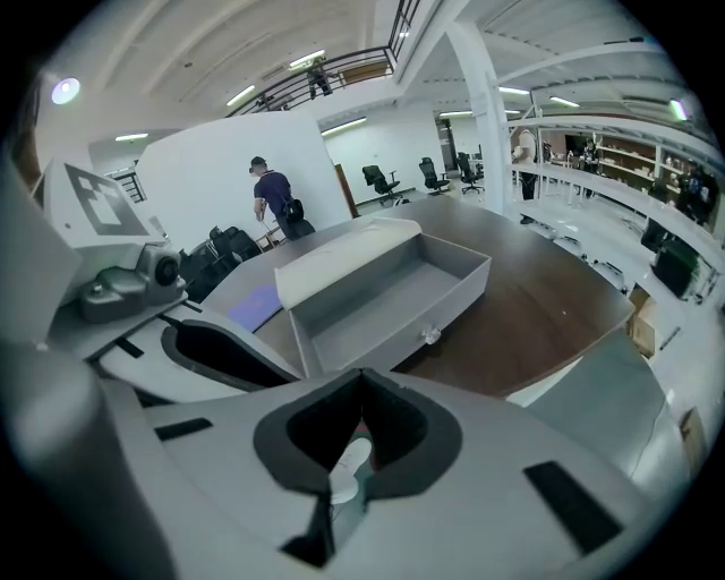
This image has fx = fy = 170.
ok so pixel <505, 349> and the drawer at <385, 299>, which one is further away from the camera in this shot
drawer at <385, 299>
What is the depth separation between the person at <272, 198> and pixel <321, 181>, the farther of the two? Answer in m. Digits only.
0.55
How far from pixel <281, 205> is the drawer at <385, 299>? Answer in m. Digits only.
2.08
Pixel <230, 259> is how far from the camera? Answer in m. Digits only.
2.27
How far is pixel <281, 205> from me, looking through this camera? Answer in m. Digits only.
1.80
